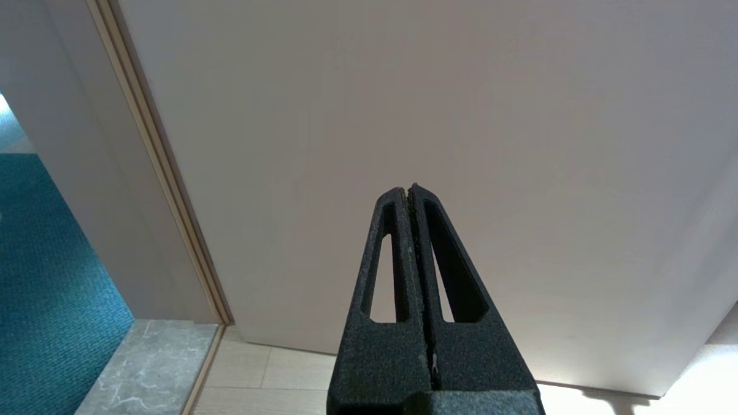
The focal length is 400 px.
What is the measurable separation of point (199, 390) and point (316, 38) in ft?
2.553

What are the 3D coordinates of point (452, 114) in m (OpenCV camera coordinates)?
(0.114, -0.127, 0.550)

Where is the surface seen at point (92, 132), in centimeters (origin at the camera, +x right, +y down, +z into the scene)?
(-48.3, -13.2, 70.2)

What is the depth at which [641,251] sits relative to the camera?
2.032 ft

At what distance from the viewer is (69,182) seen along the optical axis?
0.784 m

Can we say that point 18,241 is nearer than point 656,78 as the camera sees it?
No

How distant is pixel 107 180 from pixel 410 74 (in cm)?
61.1

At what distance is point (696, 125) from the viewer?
50.1 cm

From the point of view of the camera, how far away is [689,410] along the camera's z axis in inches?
32.04

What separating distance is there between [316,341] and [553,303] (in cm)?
51.4

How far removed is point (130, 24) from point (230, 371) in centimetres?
72.4

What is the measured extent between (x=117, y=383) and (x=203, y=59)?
0.751 meters

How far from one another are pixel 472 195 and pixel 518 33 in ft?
0.773

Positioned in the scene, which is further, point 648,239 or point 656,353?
point 656,353

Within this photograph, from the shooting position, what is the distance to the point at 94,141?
0.714 metres

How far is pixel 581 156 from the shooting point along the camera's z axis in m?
0.551

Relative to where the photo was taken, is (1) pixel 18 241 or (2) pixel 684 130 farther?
(1) pixel 18 241

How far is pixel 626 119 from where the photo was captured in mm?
511

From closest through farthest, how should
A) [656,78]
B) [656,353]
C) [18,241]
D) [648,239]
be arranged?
1. [656,78]
2. [648,239]
3. [656,353]
4. [18,241]

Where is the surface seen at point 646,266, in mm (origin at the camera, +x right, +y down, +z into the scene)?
(446, 96, 635)

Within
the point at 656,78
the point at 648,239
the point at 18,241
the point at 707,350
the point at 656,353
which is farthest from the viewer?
the point at 18,241

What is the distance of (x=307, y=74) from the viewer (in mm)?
556

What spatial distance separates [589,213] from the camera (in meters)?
0.598
